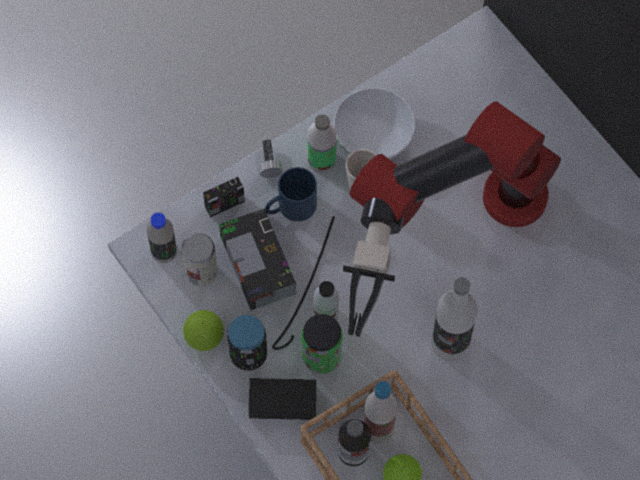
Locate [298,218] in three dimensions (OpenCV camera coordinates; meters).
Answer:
(-0.044, -0.044, 3.604)

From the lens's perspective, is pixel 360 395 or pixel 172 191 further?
pixel 172 191

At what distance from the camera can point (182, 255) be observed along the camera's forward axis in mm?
3467

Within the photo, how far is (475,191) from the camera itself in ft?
11.969

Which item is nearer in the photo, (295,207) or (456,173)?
(456,173)

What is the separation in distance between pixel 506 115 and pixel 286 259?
2.018ft

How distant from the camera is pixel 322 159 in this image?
11.829ft

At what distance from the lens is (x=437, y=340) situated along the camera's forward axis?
3434 millimetres

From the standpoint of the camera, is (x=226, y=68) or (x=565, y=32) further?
(x=226, y=68)

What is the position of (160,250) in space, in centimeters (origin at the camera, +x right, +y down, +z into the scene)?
(-31.9, 2.1, 352.2)

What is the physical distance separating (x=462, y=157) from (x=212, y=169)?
1.312m

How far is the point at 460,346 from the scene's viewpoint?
3.424 m

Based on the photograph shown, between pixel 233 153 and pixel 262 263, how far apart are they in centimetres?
97.2

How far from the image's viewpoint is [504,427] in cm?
343.7

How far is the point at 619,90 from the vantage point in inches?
138.28

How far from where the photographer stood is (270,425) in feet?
11.277

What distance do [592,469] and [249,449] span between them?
1.000 m
